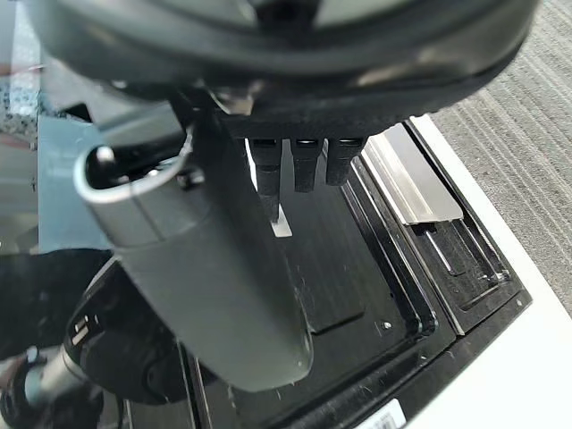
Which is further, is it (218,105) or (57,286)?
(57,286)

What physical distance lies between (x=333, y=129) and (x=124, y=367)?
0.14 metres

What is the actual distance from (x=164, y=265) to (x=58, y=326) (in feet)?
0.40

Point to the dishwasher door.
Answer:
[357, 268]

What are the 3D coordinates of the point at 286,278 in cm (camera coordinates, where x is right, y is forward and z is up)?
(-0.1, 7.4, -1.6)

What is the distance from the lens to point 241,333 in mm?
63

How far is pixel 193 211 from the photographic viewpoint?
4.7 cm

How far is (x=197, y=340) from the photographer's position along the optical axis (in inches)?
2.41

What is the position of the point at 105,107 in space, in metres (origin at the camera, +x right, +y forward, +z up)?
(-0.035, 0.051, 0.021)

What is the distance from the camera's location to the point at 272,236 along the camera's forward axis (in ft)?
0.22

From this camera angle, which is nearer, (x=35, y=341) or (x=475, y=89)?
(x=475, y=89)

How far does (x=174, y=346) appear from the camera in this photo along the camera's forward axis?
4.62 inches

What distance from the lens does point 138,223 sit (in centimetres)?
4.5

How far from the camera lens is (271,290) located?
6.4 centimetres

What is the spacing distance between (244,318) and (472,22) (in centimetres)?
6.7

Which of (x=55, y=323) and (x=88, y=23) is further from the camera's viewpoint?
(x=55, y=323)

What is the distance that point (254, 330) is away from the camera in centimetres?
6.3
